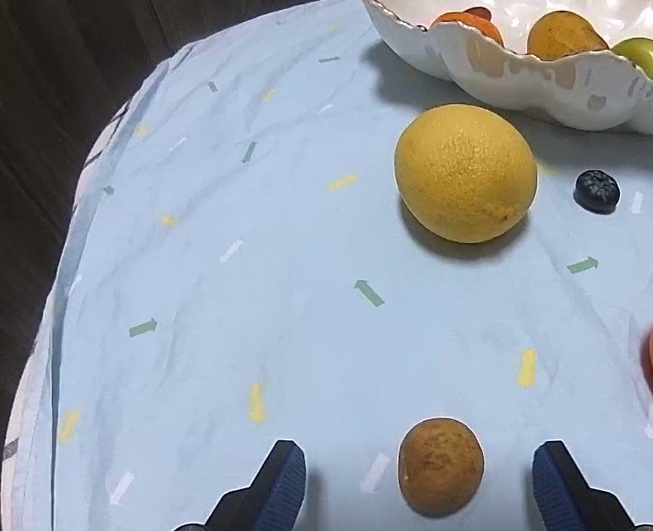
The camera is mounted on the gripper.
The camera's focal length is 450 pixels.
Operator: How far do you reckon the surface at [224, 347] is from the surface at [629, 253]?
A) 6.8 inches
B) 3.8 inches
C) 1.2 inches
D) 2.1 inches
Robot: A
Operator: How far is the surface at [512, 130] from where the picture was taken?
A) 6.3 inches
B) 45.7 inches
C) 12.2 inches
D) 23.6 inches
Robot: A
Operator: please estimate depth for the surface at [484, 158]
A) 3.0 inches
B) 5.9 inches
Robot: B
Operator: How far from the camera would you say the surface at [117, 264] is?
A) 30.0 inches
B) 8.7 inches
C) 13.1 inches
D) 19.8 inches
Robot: B
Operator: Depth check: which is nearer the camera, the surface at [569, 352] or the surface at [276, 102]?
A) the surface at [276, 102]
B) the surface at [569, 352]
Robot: B
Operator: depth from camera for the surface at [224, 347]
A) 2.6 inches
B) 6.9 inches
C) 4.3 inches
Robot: B
